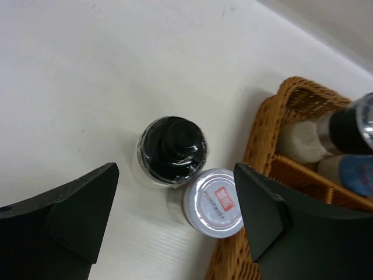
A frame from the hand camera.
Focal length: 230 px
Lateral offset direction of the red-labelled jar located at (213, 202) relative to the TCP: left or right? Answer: Right.
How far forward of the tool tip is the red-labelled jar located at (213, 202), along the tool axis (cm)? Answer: 0.5 cm.
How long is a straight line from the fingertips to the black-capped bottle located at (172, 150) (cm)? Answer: 1.6 cm.
